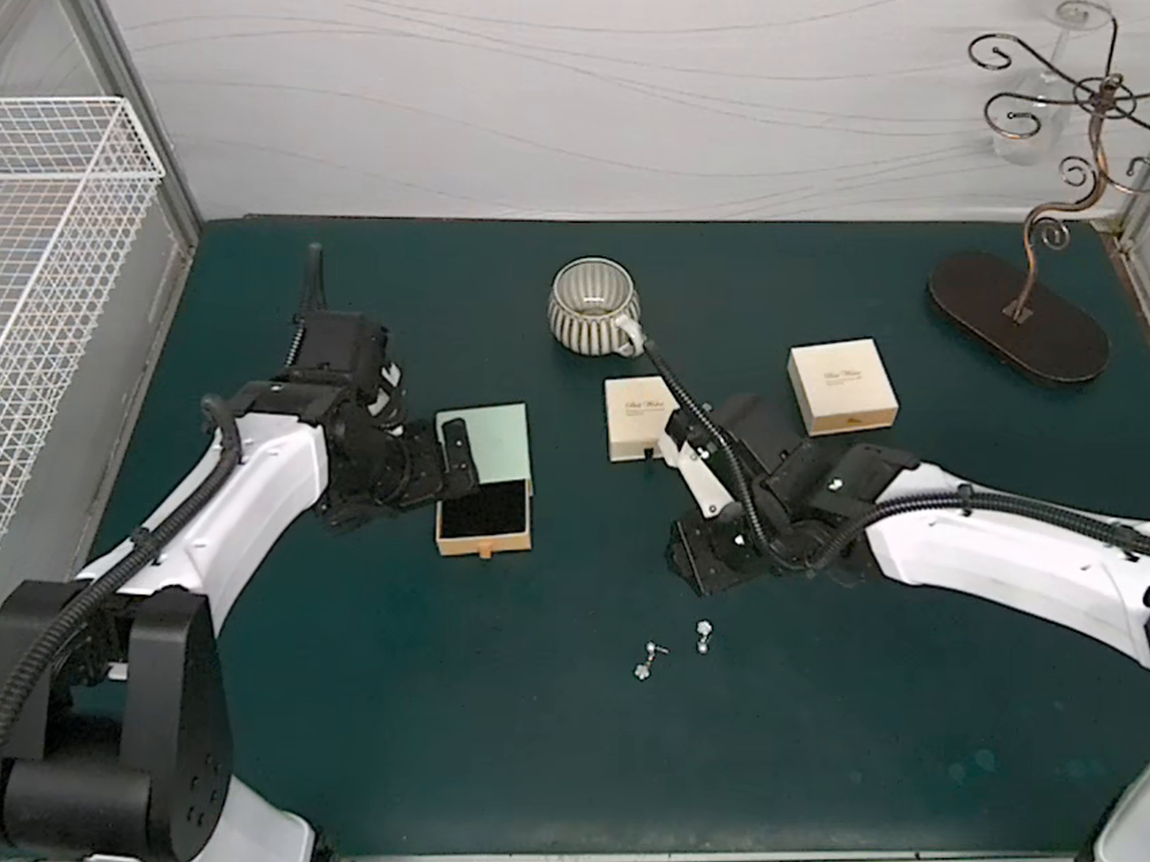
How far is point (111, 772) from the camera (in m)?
0.447
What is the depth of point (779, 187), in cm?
121.1
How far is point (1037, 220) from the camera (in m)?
1.043
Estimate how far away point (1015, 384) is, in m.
1.107
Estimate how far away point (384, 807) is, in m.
0.833
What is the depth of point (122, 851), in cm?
44.5
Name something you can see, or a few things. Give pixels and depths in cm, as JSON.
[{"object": "large cream jewelry box", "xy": [841, 388], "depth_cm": 104.7}, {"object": "black metal jewelry stand", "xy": [992, 300], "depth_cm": 113.6}, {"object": "grey ribbed ceramic cup", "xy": [603, 316], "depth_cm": 105.5}]
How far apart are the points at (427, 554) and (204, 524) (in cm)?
44.8
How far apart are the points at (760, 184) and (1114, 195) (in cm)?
45.1
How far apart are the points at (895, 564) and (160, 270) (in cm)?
97.3
